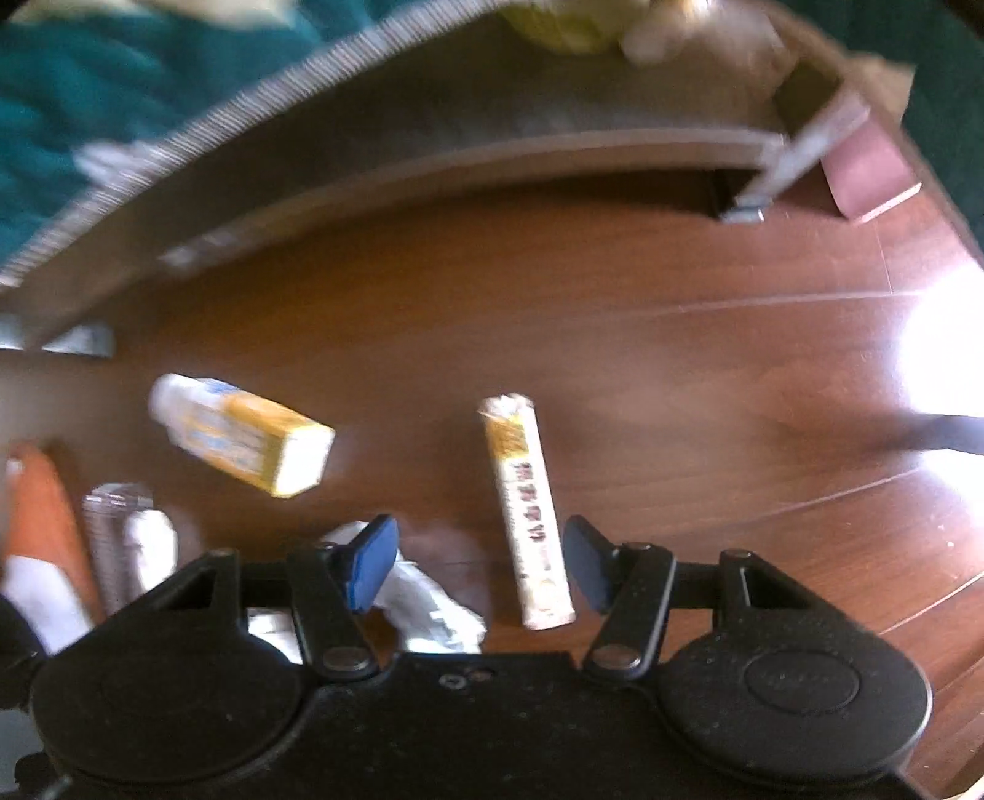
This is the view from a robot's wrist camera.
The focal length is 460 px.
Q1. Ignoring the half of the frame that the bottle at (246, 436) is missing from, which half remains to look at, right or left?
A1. left

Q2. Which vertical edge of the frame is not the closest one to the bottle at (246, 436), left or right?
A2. right

